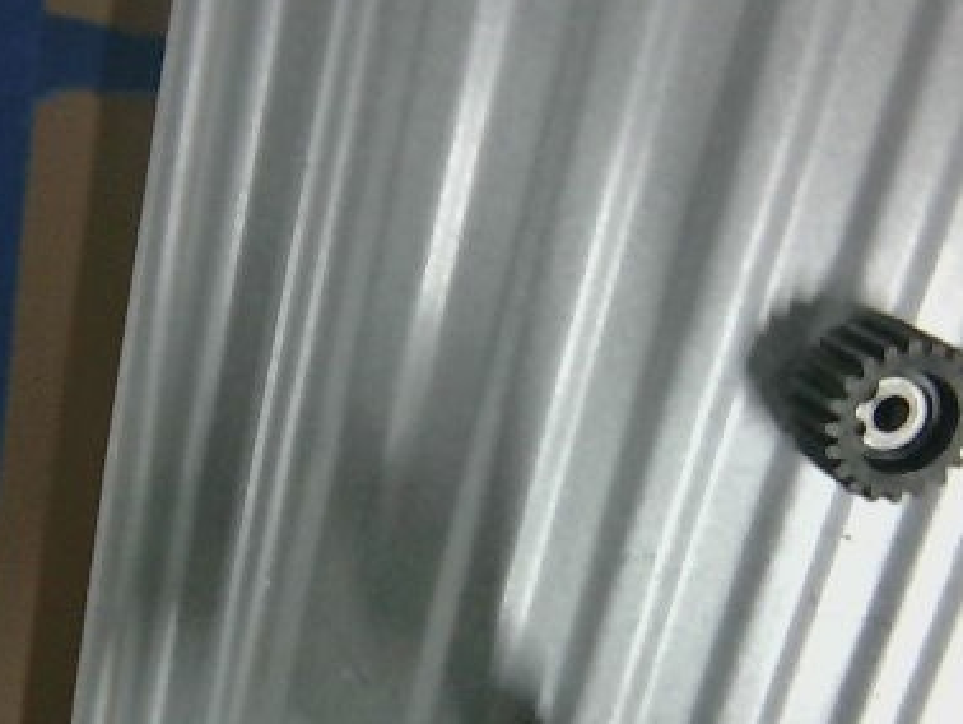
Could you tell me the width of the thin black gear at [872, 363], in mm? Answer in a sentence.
To grasp the thin black gear at [872, 363], the gripper must open about 23 mm.
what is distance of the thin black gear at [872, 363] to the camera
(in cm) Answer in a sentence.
Relative to the camera, the thin black gear at [872, 363] sits at a depth of 14.1 cm.
